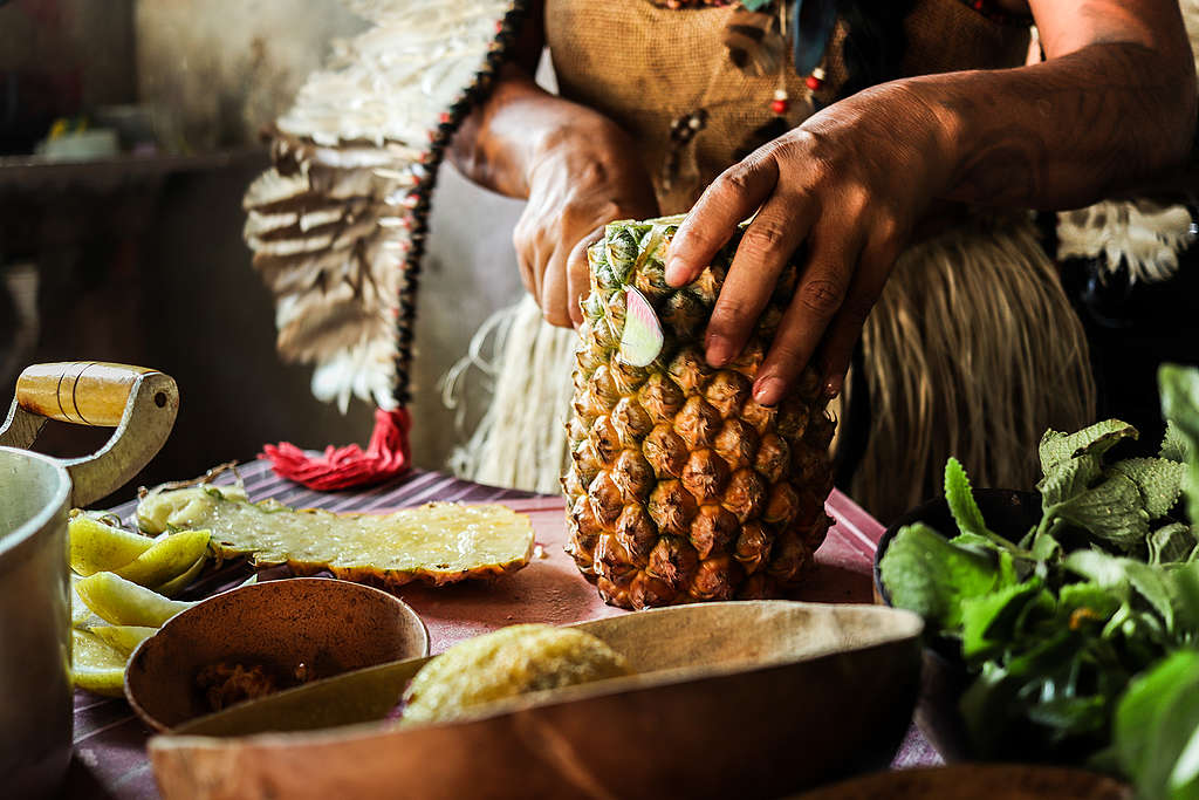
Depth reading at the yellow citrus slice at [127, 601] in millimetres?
636
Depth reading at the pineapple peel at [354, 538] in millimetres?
756
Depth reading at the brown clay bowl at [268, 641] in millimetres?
602
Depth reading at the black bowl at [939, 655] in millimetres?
501
